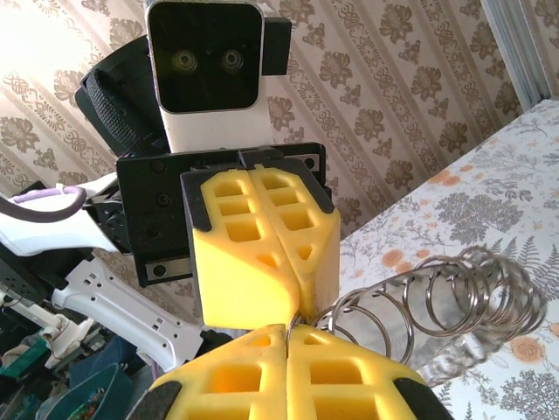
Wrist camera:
<question>Is pixel (67, 338) nearer to the point the photo was taken from than pixel (166, 317)?</question>
<answer>No.</answer>
<question>Estimate how far from the lens pixel (13, 169) is. Measure in centimetres.</question>
<answer>67.3 cm.</answer>
<question>For pixel (125, 16) and pixel (33, 271), which is farther from the camera?</question>
<answer>Pixel (125, 16).</answer>
<question>closer one? pixel (99, 157) / pixel (259, 249)</question>
<answer>Pixel (259, 249).</answer>
<question>Checking: how far is pixel (259, 249) from pixel (67, 338) in centimetres?</question>
<answer>148.5 cm.</answer>
<question>What is the true 3D distance from pixel (33, 271) to pixel (13, 169) in centimetres?</question>
<answer>39.8 cm.</answer>
